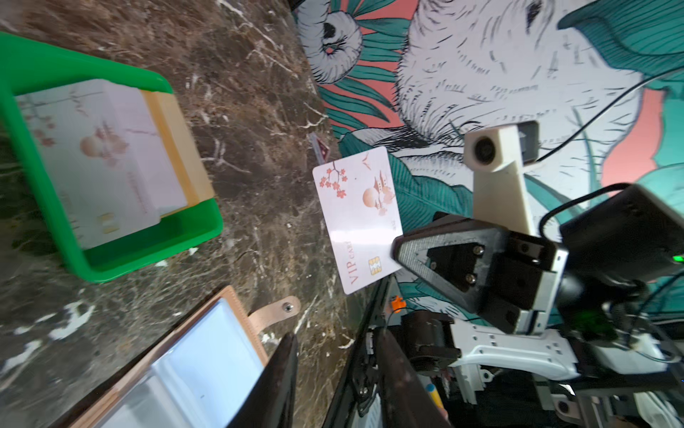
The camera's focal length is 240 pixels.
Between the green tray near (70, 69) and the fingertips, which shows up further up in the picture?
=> the green tray near (70, 69)
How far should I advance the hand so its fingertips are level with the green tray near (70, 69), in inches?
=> 4.3 inches
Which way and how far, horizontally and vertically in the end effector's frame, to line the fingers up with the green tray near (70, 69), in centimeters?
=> left by 16.3 centimeters, up by 9.3 centimeters
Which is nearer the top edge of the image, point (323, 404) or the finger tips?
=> the finger tips
